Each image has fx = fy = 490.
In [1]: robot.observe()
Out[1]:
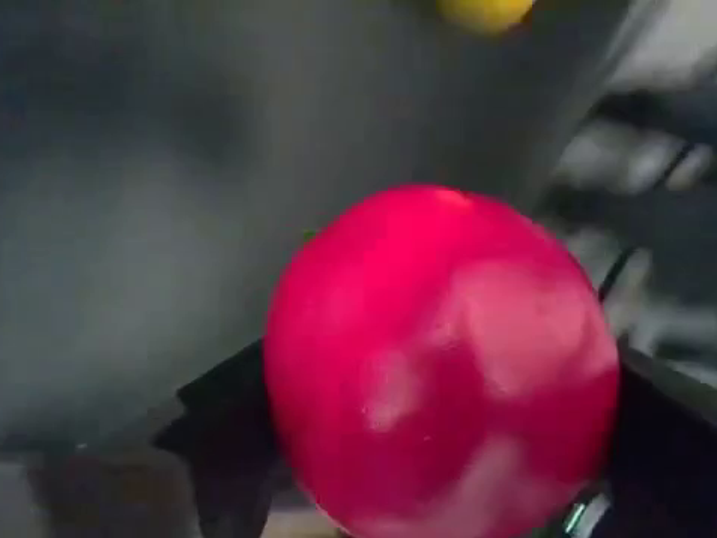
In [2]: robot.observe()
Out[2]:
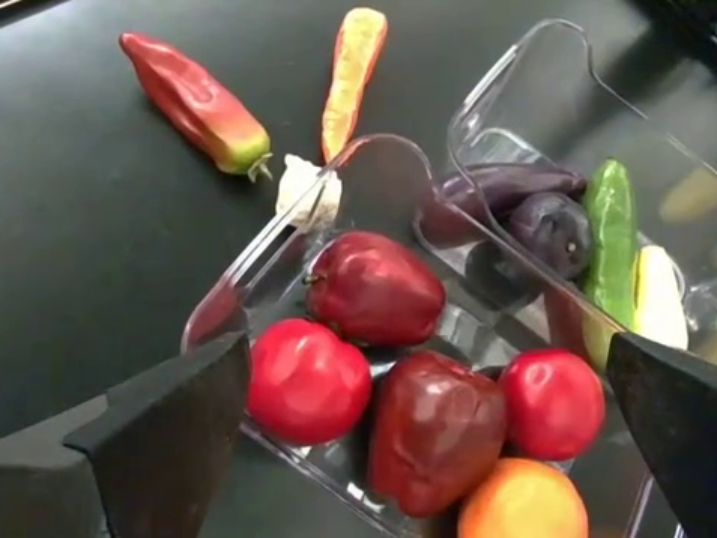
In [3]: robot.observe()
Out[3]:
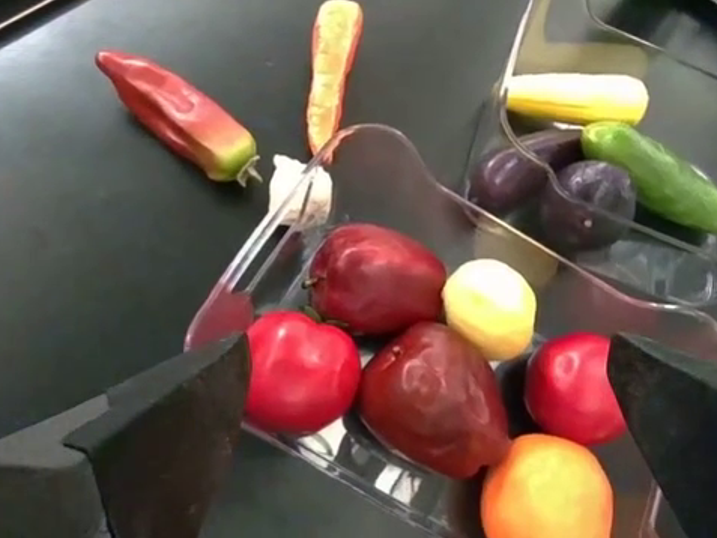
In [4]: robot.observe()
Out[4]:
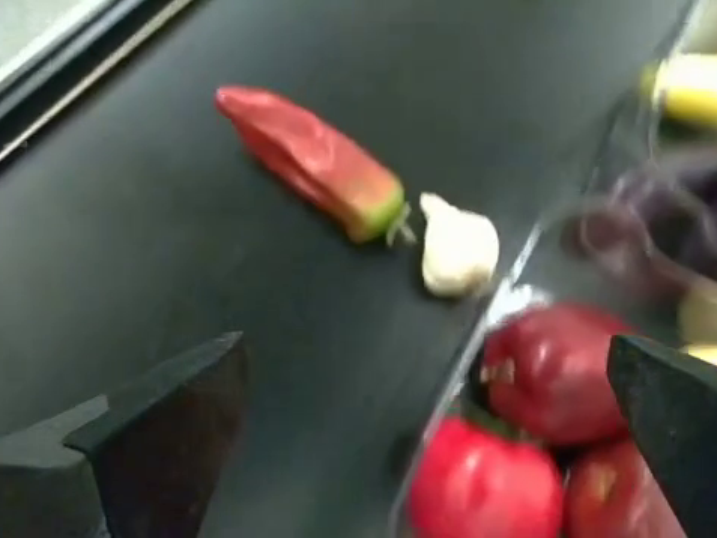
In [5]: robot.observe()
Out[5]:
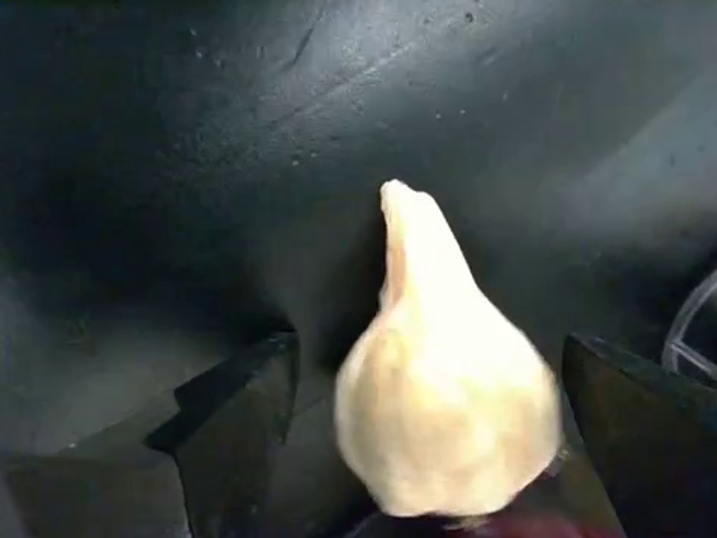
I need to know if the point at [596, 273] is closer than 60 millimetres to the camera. nope
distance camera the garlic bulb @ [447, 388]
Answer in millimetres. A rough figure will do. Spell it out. ninety-one millimetres
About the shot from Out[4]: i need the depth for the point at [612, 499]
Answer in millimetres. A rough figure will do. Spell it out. two hundred one millimetres
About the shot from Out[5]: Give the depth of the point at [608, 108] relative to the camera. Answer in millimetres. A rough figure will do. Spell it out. one hundred four millimetres
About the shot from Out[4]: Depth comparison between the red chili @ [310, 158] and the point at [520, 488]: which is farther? the red chili @ [310, 158]
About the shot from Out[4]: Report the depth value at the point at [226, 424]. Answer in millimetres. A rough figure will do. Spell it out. ninety-six millimetres
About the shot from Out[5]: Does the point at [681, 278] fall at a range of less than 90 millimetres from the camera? nope
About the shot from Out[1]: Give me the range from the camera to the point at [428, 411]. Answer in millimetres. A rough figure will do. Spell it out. sixty-two millimetres
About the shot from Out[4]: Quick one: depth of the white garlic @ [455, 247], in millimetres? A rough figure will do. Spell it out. two hundred sixty-one millimetres
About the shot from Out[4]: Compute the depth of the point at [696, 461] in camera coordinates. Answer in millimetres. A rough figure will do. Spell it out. seventy-seven millimetres
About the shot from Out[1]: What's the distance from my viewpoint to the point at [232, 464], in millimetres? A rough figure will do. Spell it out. sixty-eight millimetres
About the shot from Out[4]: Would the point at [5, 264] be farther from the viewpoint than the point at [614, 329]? yep
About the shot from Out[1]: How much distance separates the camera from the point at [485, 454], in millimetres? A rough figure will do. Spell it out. sixty-three millimetres
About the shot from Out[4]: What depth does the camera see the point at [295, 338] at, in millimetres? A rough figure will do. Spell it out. two hundred eighty-one millimetres
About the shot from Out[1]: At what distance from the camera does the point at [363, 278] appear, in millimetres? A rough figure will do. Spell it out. sixty-eight millimetres
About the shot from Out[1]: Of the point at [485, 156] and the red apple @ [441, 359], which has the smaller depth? the red apple @ [441, 359]
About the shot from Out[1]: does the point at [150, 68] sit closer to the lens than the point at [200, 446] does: nope
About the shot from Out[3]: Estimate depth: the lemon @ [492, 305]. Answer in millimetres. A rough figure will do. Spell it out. two hundred seventy-one millimetres
